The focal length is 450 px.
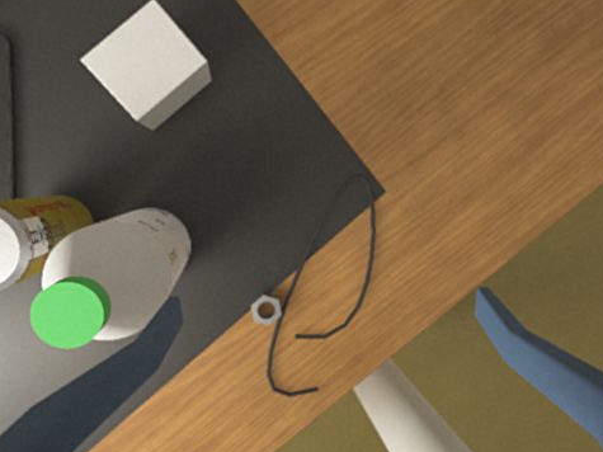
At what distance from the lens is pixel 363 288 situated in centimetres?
43.8

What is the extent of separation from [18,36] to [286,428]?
0.420 meters

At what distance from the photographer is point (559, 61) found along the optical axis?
0.449 metres

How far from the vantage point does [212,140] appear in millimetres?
407

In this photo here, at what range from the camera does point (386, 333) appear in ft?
1.480

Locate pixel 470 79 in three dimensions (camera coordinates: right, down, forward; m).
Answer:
(0.164, -0.142, 0.437)

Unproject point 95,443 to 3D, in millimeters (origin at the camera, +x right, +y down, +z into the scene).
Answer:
(-189, 200, 419)

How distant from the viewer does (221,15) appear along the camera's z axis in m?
0.398

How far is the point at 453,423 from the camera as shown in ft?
4.351

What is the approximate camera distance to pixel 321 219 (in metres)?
0.425

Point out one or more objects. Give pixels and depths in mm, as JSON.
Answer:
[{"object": "nut", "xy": [272, 314], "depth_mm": 424}, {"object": "bottle", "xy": [114, 276], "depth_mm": 232}, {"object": "can", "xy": [1, 240], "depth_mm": 265}, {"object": "box", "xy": [149, 65], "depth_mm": 329}]

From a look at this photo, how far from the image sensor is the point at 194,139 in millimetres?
405

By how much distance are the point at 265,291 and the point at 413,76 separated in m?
0.247

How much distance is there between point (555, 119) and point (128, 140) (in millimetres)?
413
